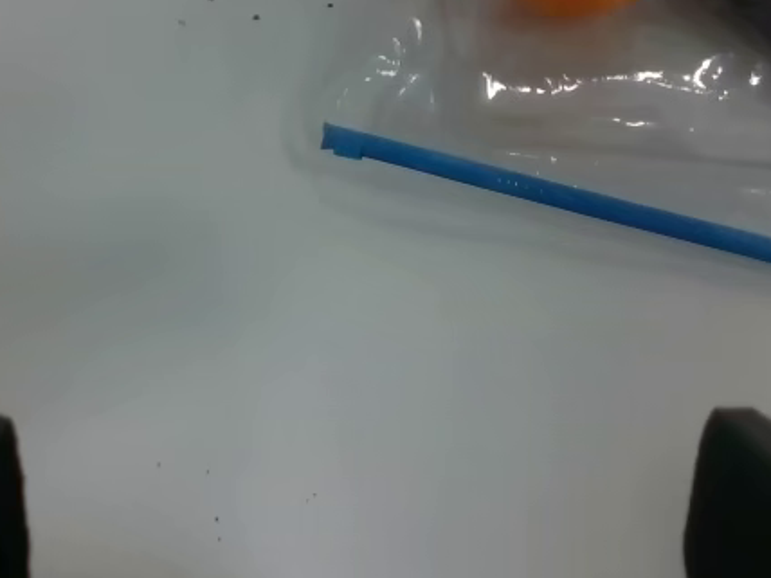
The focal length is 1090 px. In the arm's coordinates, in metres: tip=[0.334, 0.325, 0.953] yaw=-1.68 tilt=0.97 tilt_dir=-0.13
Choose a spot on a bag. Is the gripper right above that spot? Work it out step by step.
Bag: pixel (644, 110)
Going straight down, the gripper lands: below the image
Error right in the image ≈ 0.131 m
Error up in the image ≈ 0.230 m
Image right, in the arm's axes = (cos(yaw), sin(yaw)) = (cos(-1.68), sin(-1.68)) = (-0.109, -0.994)
Image up, in the arm's axes = (-sin(yaw), cos(yaw)) = (0.994, -0.109)
Move = error right × image right + error up × image up = 0.131 × (-0.109, -0.994) + 0.230 × (0.994, -0.109) = (0.214, -0.155) m
Goal = tip + move = (0.334, 0.325) + (0.214, -0.155) = (0.548, 0.170) m
Length of the move = √(0.214² + (-0.155)²) = 0.264 m
Lined up (within 0.02 m)? 0.264 ≥ 0.02, so no
